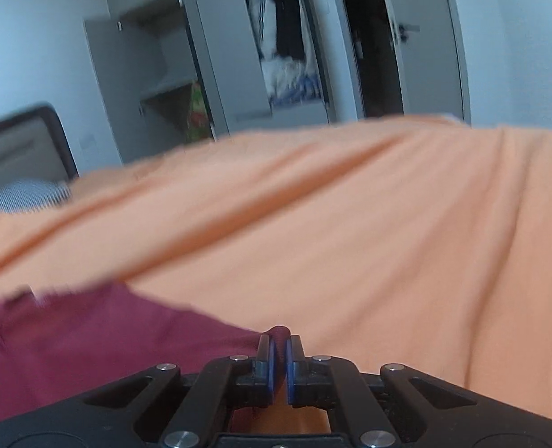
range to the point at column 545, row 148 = 361 mm.
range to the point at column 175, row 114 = 3377 mm.
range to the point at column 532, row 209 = 250 mm.
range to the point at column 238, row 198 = 416 mm.
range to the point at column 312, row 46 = 2350 mm.
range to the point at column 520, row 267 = 201 mm.
